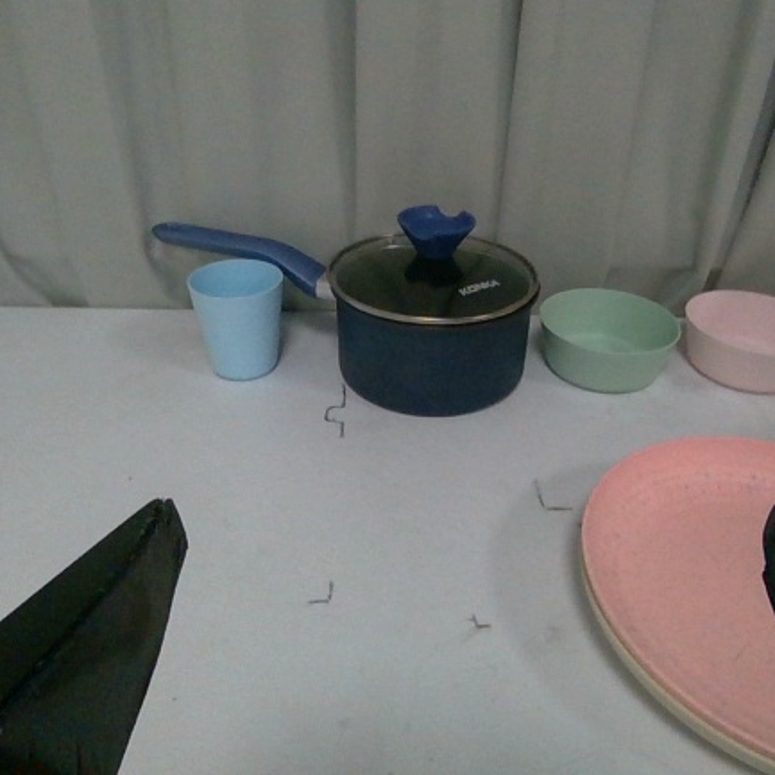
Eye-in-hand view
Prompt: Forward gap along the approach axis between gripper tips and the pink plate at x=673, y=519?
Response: 259 mm

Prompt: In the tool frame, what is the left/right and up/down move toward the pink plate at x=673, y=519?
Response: right: 168 mm, down: 244 mm

